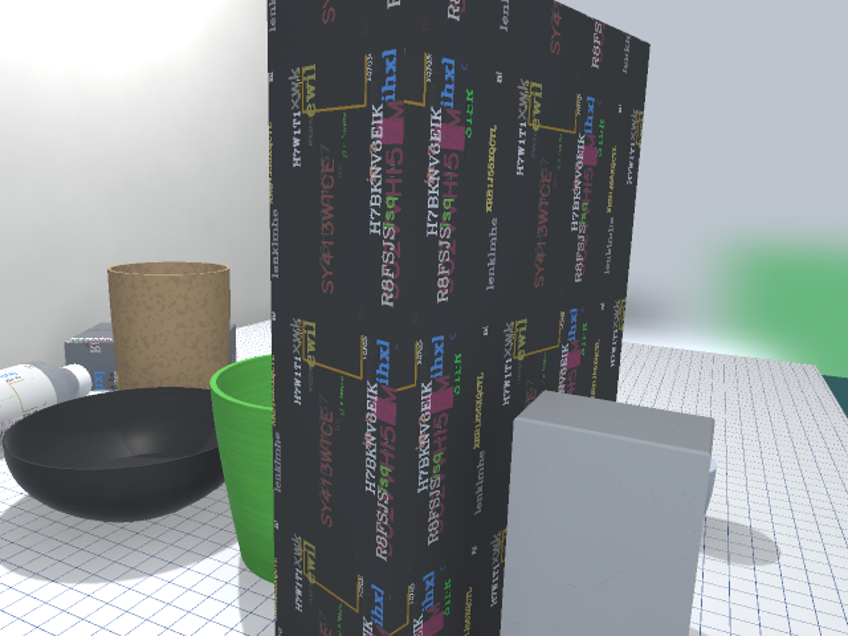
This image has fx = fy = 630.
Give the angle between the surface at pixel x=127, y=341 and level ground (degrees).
87

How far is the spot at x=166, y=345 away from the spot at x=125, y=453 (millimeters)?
81

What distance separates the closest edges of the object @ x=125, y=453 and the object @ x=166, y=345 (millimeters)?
10

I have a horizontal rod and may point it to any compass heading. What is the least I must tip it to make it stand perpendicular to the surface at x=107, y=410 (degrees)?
13

